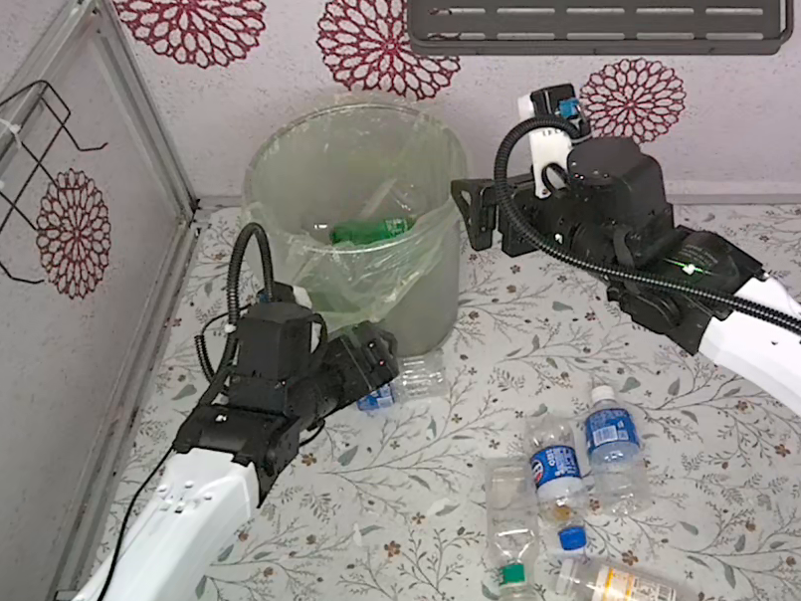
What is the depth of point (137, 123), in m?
1.11
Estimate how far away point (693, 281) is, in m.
0.53
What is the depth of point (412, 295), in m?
0.88
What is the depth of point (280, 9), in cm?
101.0
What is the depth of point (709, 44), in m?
0.95
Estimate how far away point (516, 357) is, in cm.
104.3
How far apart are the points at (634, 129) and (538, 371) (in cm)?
43.3
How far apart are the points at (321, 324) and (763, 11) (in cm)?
69.0
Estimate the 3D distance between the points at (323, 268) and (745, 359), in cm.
46.6
